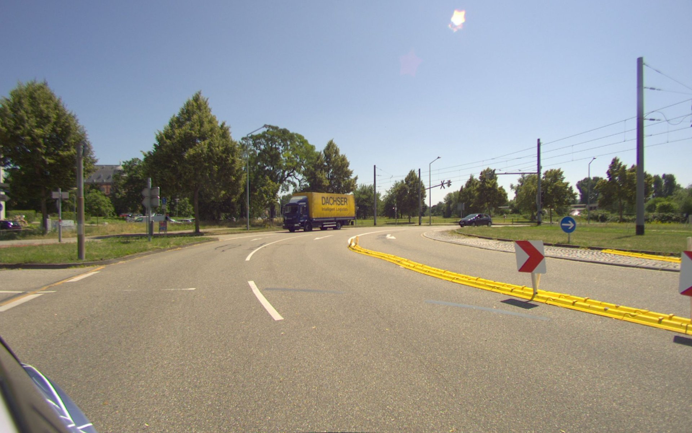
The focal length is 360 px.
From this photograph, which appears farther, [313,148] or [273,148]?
[273,148]

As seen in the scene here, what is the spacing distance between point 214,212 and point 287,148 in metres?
15.0

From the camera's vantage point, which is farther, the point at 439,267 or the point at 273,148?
the point at 273,148

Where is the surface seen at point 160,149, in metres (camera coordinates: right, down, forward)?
(-16.05, -5.69, 32.14)

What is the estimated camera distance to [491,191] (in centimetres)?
6129

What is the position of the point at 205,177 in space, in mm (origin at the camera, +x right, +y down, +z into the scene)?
(-11006, -3010, 29292)

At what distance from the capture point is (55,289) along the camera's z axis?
23.3 ft

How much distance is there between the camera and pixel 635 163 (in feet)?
178

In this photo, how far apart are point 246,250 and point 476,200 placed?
60456 mm

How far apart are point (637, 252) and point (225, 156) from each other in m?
28.5

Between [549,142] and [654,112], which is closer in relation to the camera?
[654,112]

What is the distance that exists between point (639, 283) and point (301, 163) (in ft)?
139

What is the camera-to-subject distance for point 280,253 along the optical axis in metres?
12.5

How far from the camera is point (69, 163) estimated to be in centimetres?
2807

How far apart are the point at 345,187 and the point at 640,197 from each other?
46.5 meters

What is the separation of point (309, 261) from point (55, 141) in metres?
31.4

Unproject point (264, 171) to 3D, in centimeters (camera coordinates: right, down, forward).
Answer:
(-1075, -599, 5066)

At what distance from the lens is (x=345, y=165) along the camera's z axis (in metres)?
46.6

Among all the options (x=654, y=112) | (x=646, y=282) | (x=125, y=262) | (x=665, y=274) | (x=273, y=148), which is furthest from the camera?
(x=273, y=148)

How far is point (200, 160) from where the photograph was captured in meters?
28.6

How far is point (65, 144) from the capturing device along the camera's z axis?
1115 inches

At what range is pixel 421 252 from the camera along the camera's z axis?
1171 centimetres

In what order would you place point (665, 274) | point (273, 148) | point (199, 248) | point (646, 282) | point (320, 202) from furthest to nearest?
point (273, 148)
point (320, 202)
point (199, 248)
point (665, 274)
point (646, 282)
